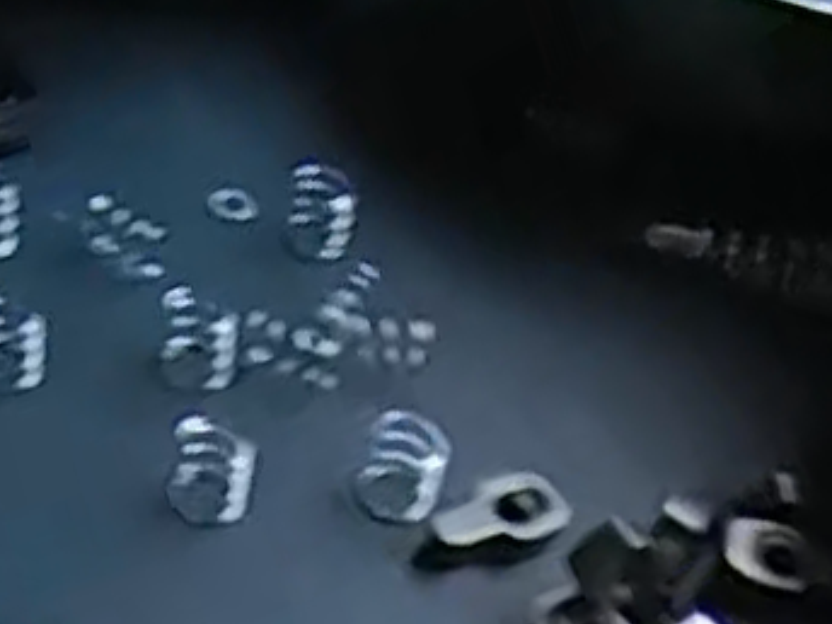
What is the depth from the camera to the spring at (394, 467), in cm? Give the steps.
Edge pixels: (419, 413), (383, 524)
True span across the line of sight ≈ 2.5 cm
Apparent span = sqrt((419 - 383)^2 + (524 - 413)^2) = 117 px
Focal length ≈ 1690 px
Distance from the camera = focal length * true span / apparent span = 1690 * 2.5 / 117 = 36.1 cm
